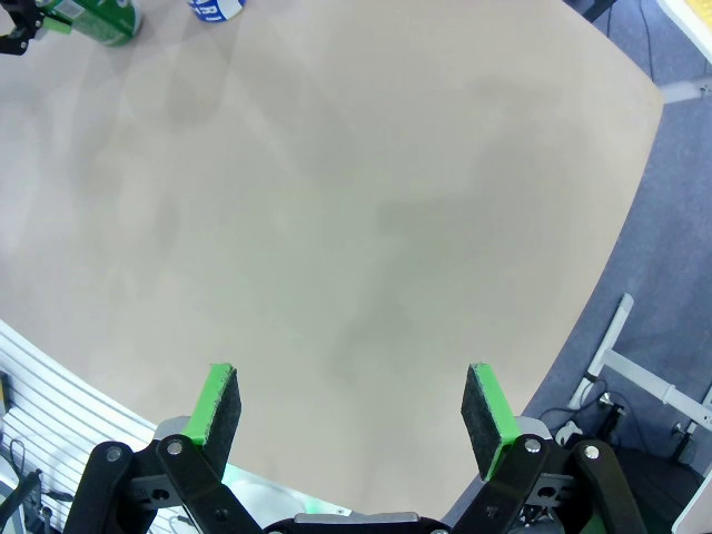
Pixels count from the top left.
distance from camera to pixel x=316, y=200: 340 mm
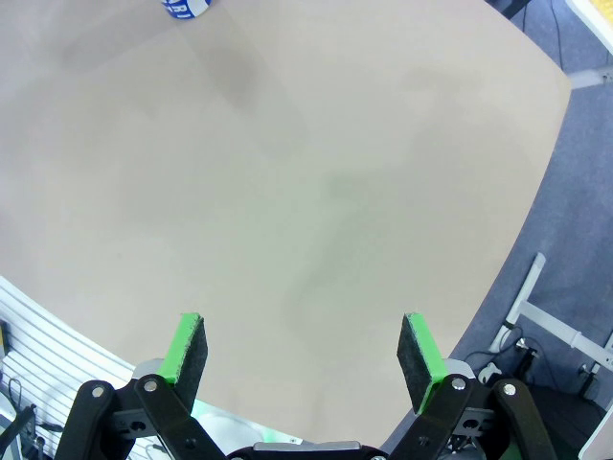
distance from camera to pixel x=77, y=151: 316 mm
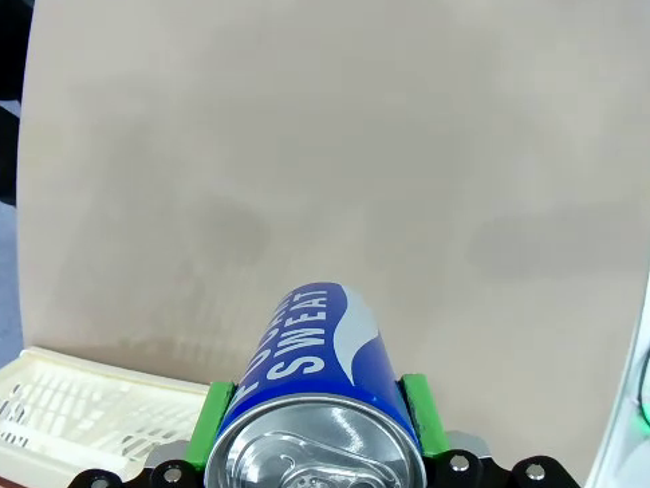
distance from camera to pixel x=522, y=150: 375 mm
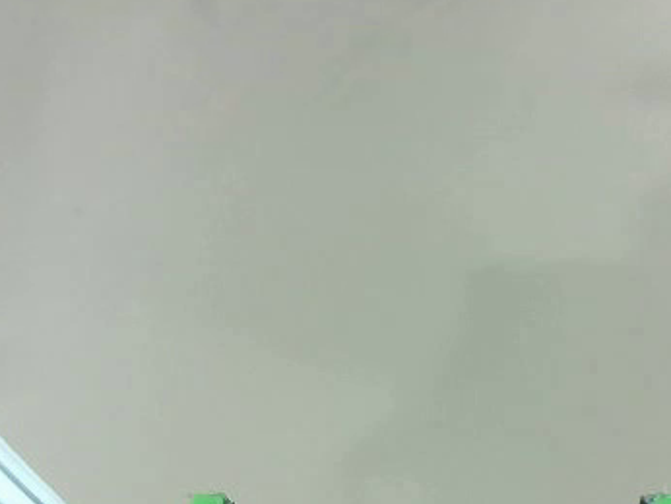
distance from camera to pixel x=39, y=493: 490 mm
